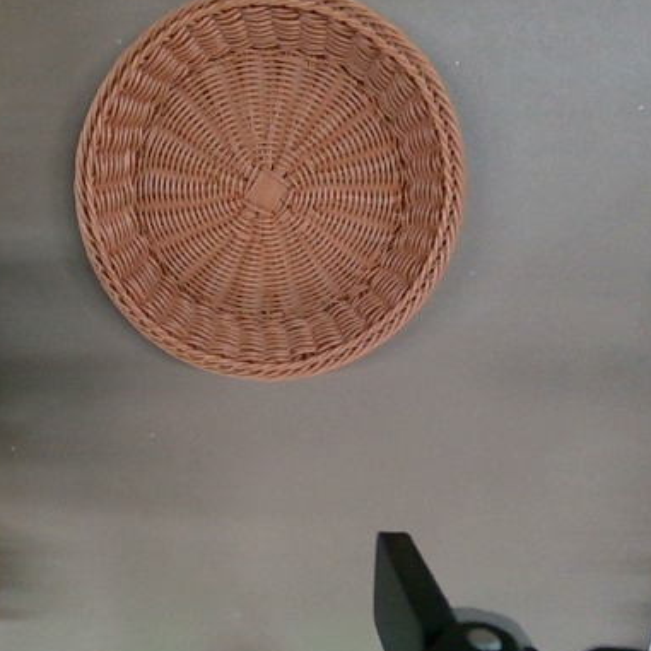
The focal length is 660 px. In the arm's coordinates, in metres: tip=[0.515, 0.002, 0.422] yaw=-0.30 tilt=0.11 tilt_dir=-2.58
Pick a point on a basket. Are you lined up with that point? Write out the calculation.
Basket: pixel (267, 178)
Spot straight below the gripper: (252, 272)
Offset right in the image: about 0.012 m
Offset up in the image: about 0.077 m
Image right, in the arm's axes = (cos(yaw), sin(yaw)) = (cos(-0.30), sin(-0.30)) = (0.955, -0.296)
Image up, in the arm's axes = (-sin(yaw), cos(yaw)) = (0.296, 0.955)
Move = offset right * image right + offset up * image up = 0.012 * (0.955, -0.296) + 0.077 * (0.296, 0.955) = (0.034, 0.070) m
Target = tip + move = (0.515, 0.002) + (0.034, 0.070) = (0.549, 0.072) m
Length of the move = sqrt(0.034^2 + 0.070^2) = 0.078 m
Lined up (within 0.02 m)? 0.078 >= 0.02, so no
